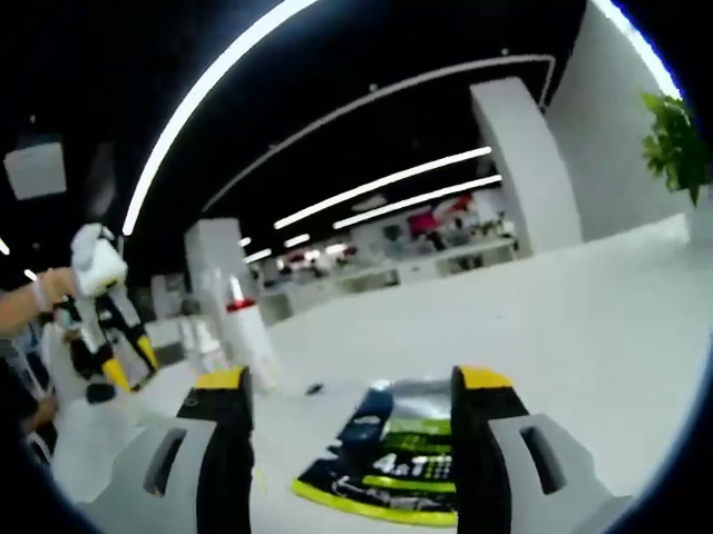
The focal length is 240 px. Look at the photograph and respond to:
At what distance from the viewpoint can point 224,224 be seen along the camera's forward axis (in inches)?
152.66

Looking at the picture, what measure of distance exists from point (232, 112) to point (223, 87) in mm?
431

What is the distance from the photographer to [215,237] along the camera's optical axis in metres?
3.687

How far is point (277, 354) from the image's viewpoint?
448 mm

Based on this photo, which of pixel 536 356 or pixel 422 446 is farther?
pixel 536 356

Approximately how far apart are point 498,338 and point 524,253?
2609 mm

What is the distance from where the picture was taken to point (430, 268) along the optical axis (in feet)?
7.407

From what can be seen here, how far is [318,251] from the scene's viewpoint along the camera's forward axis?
4.880m

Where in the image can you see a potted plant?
[680,145]

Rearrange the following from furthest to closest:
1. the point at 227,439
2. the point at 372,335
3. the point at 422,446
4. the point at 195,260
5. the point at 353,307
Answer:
the point at 195,260, the point at 353,307, the point at 372,335, the point at 422,446, the point at 227,439

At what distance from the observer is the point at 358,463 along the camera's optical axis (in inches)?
5.00

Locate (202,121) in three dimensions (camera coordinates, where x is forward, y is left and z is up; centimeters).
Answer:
(191.7, 173.1, 165.8)

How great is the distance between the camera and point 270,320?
329.5 centimetres

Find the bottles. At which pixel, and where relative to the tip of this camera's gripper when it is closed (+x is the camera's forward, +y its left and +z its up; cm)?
(251, 339), offset (15.6, 14.7, -4.2)

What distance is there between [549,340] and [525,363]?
5.4 centimetres

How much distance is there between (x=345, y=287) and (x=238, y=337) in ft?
8.283

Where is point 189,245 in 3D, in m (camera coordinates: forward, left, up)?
(3.675, 3.072, 0.399)

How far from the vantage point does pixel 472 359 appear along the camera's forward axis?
0.764 ft

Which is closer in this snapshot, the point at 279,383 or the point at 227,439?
the point at 227,439
